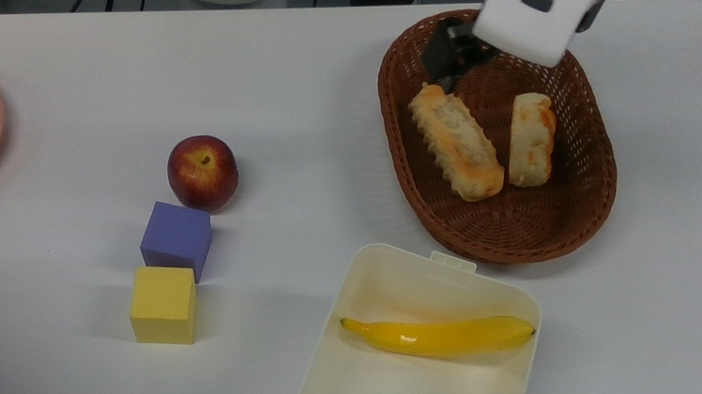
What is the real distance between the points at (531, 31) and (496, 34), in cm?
2.3
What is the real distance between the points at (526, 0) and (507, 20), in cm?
1.8
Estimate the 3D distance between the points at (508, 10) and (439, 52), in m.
0.12
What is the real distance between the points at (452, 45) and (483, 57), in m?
0.04
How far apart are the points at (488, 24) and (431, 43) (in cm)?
13.0
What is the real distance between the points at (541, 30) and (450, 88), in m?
0.19
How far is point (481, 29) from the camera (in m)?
0.58
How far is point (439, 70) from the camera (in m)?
0.70
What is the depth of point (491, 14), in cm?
57.1
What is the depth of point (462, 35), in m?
0.67
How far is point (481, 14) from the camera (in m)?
0.57
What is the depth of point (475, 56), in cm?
70.4
